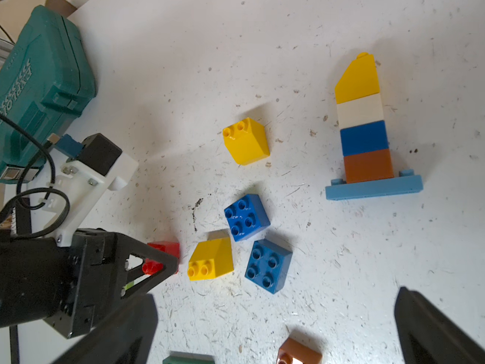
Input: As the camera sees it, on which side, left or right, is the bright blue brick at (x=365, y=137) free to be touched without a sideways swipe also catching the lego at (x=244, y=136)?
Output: right
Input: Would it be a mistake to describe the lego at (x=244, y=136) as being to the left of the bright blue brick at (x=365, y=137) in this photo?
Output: no
